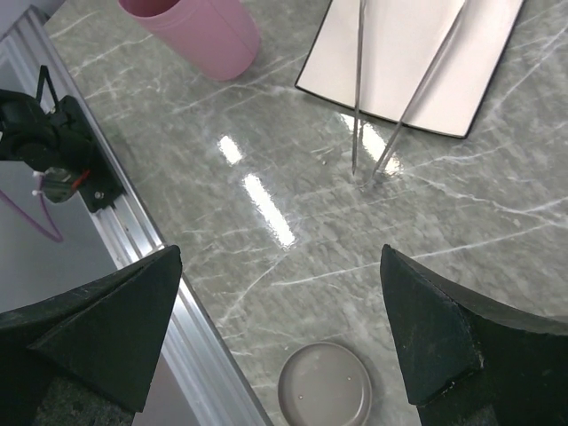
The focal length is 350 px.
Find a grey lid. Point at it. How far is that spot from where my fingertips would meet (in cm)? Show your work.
Where the fingertips would meet: pixel (278, 254), depth ≈ 14.9 cm
Grey lid: pixel (324, 385), depth ≈ 43.6 cm
Forward = object depth - fingertip depth = 43.6 - 14.9 = 28.7 cm
Right of the fingertips ≈ 4.8 cm
Down from the fingertips ≈ 20.1 cm
Distance = sqrt(forward^2 + right^2 + down^2) = sqrt(28.7^2 + 4.8^2 + 20.1^2) = 35.4 cm
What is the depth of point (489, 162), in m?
0.396
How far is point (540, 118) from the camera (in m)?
0.383
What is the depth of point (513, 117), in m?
0.391
